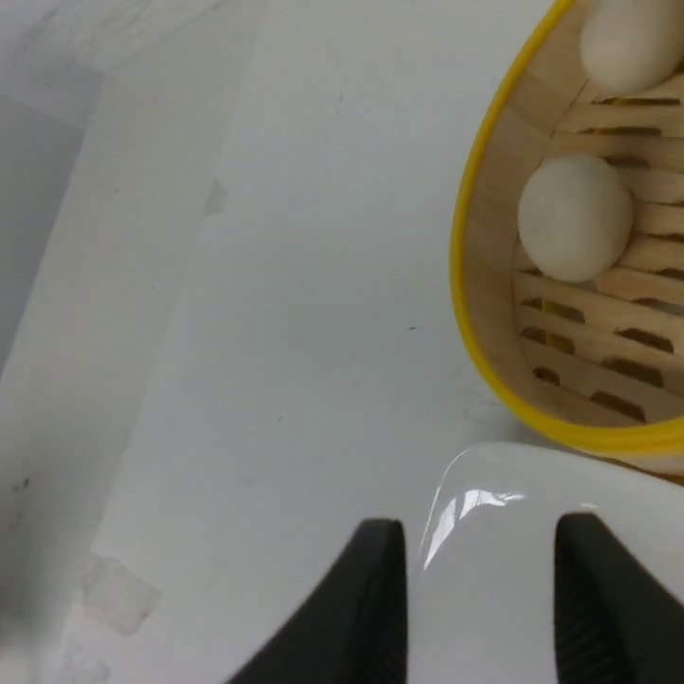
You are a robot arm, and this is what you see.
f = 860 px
<question>If the robot shifts sideways to the camera's left, does it go toward or away from the off-white bun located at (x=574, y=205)?</question>
<answer>Away from</answer>
<question>Which way must the camera pan, right or left, for the off-white bun to arrive at the middle of the frame?</question>
<answer>Right</answer>
